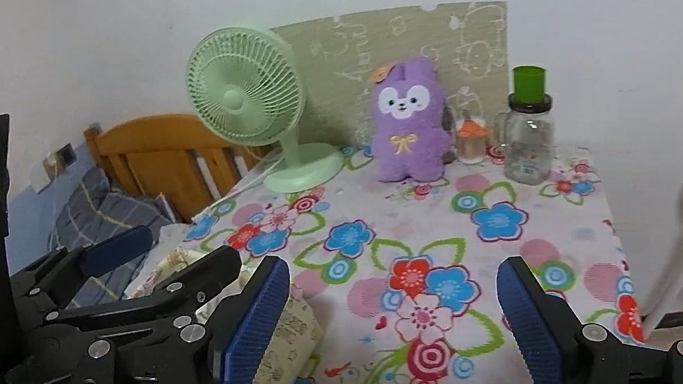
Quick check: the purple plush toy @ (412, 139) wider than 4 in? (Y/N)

Y

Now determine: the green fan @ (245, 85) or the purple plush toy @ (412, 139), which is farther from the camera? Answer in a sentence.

The purple plush toy is the more distant one.

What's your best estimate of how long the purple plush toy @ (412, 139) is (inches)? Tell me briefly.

close to 8.8 in

